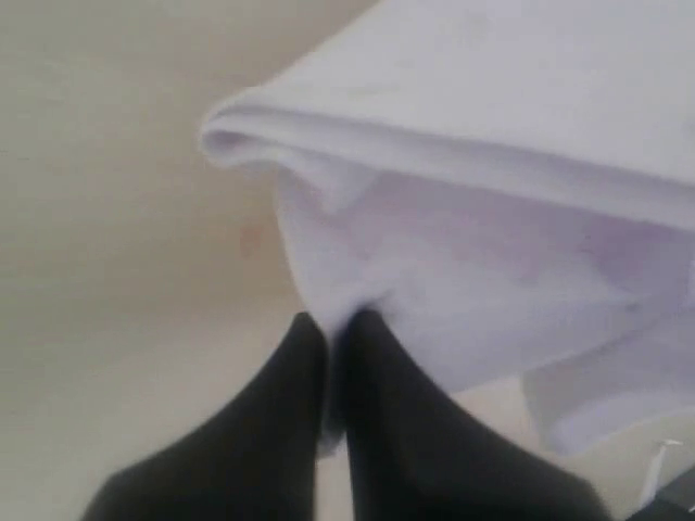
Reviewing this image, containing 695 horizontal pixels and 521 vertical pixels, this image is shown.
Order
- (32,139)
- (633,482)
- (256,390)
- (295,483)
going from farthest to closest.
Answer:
(633,482) > (32,139) > (256,390) > (295,483)

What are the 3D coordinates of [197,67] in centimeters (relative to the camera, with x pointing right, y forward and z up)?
(-4.5, 16.4, 5.1)

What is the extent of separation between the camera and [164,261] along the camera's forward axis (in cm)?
16.2

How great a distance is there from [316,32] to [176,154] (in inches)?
2.69

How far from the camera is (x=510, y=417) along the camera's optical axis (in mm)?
278

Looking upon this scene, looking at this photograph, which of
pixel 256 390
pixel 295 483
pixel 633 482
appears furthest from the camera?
pixel 633 482

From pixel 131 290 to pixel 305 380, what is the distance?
91 millimetres

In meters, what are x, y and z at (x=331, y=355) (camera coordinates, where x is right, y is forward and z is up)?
(-0.003, 0.106, -0.024)

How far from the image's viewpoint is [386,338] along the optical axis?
0.345ft

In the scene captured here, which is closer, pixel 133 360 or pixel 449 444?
pixel 449 444

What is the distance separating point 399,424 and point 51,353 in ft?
0.374

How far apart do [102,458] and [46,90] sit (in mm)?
103

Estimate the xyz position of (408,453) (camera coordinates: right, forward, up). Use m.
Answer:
(0.007, 0.063, -0.025)

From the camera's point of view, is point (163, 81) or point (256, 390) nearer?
point (256, 390)

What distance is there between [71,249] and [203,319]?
4.5cm

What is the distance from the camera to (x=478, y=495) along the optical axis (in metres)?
0.052

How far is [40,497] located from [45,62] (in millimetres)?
116

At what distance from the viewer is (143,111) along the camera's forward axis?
155 mm

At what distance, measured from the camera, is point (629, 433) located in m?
0.365

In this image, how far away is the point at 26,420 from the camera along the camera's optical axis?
0.143 metres

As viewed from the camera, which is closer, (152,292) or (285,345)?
(285,345)

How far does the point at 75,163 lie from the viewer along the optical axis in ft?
0.476

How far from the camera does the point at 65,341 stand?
0.147 metres
